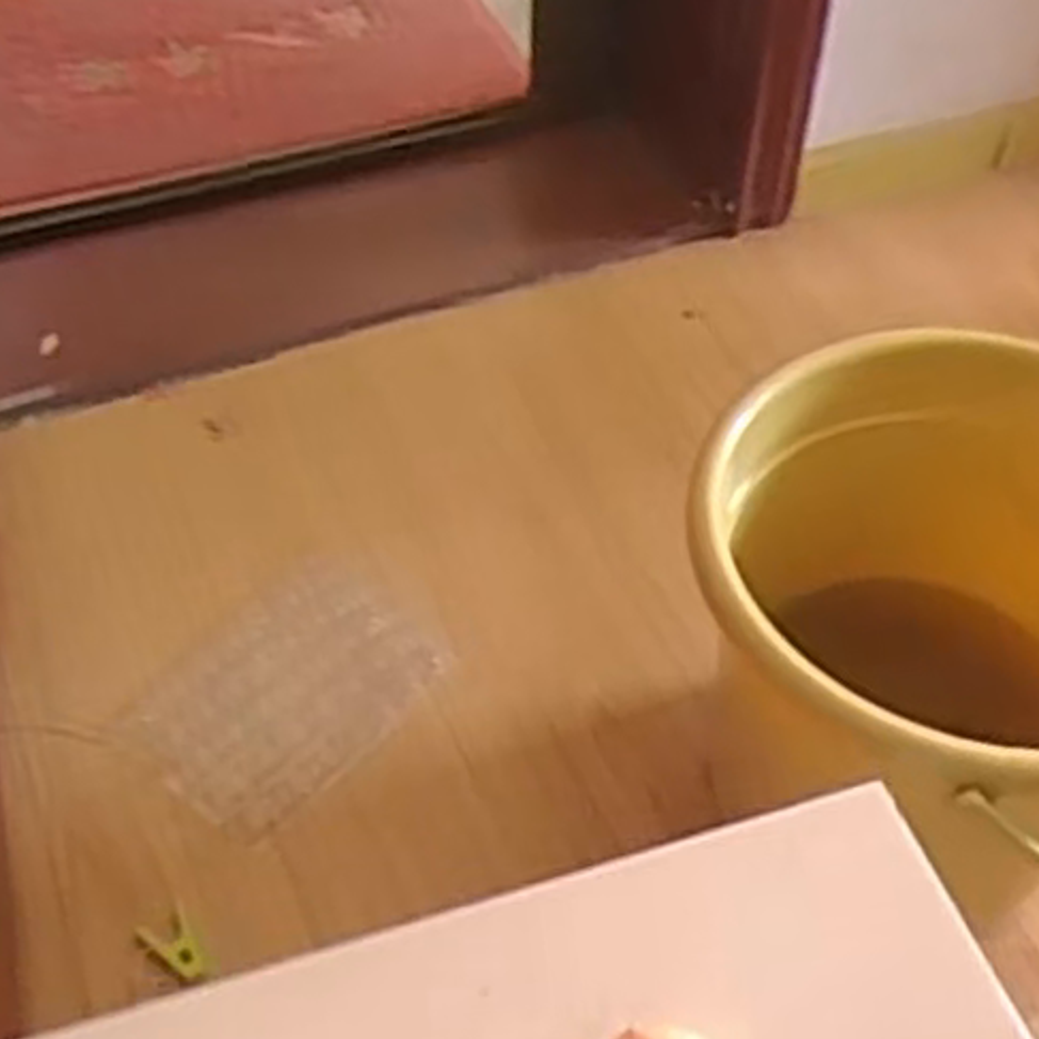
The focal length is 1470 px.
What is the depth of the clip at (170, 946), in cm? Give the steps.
Edge pixels: (170, 913), (206, 980)
Actual size ≈ 5.1 cm
Size in pixels = √((206 - 170)² + (980 - 913)²) = 76 px
Depth = focal length · actual size / size in pixels = 1470 · 5.1 / 76 = 98.6 cm
